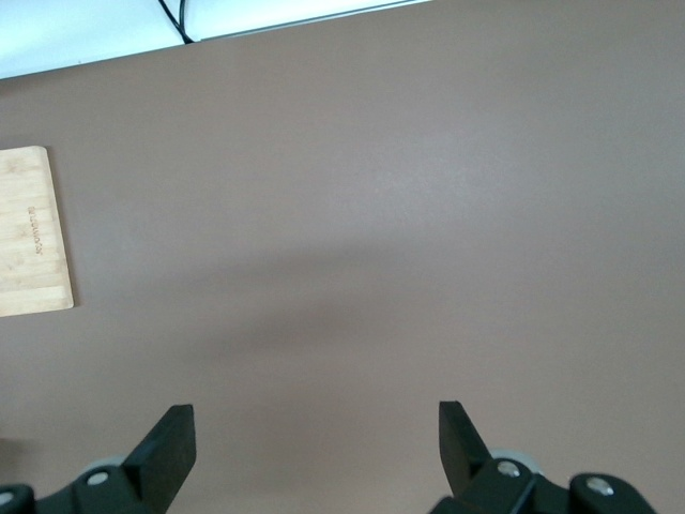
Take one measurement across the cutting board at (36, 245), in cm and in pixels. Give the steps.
Real size ≈ 24.2 cm
Edges: (36, 146), (36, 312)
Size in the image = 312 − 146 = 166 px
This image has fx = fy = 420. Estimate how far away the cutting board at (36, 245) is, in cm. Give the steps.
Depth = focal length × real size ÷ size in the image = 420 × 24.2 ÷ 166 = 61.2 cm
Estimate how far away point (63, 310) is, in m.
0.62
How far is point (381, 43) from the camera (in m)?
0.56
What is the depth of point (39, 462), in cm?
64.9
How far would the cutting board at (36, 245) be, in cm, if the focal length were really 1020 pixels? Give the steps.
Depth = focal length × real size ÷ size in the image = 1020 × 24.2 ÷ 166 = 148.7 cm
